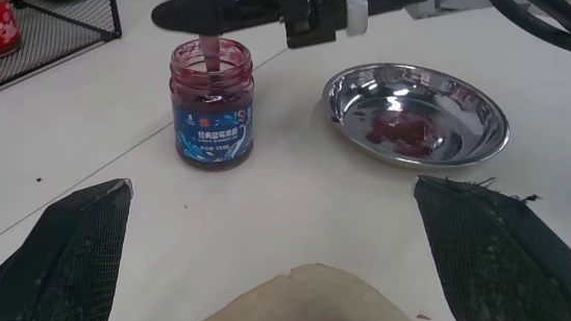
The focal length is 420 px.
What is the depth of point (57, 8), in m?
0.521
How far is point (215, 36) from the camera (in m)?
0.269
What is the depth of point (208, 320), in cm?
19.7
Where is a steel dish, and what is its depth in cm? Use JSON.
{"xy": [417, 114], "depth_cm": 34.5}
